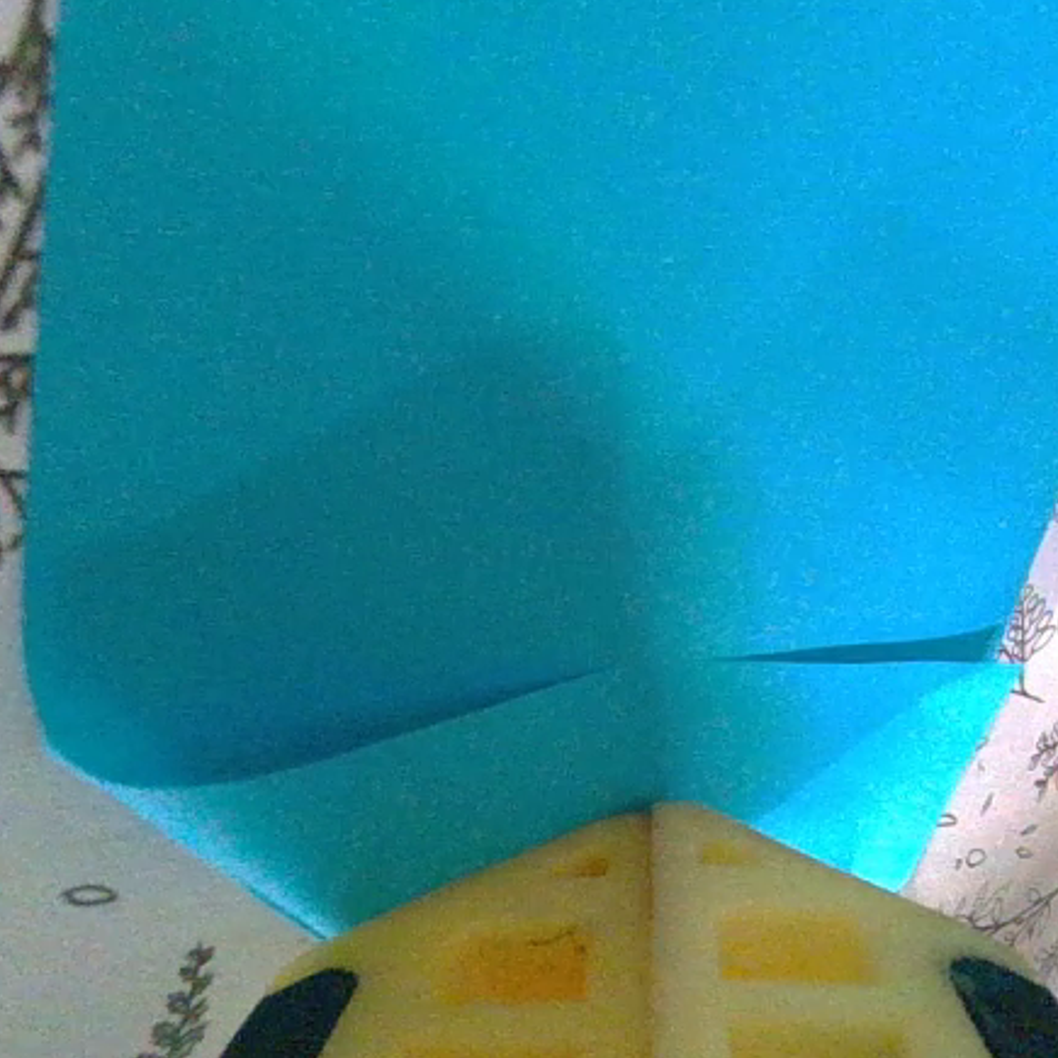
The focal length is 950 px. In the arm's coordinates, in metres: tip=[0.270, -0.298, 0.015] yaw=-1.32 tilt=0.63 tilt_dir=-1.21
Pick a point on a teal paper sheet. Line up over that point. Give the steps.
Teal paper sheet: pixel (572, 319)
Spot straight below the gripper: (646, 851)
Error right in the image ≈ -0.007 m
Error up in the image ≈ 0.054 m
Image right, in the arm's axes = (cos(yaw), sin(yaw)) = (cos(-1.32), sin(-1.32)) = (0.248, -0.969)
Image up, in the arm's axes = (-sin(yaw), cos(yaw)) = (0.969, 0.248)
Move = error right * image right + error up * image up = -0.007 * (0.248, -0.969) + 0.054 * (0.969, 0.248) = (0.051, 0.020) m
Target = tip + move = (0.270, -0.298) + (0.051, 0.020) = (0.321, -0.278) m
Length of the move = sqrt(0.051^2 + 0.020^2) = 0.055 m
Lined up before the move (within 0.02 m)? 0.055 >= 0.02, so no
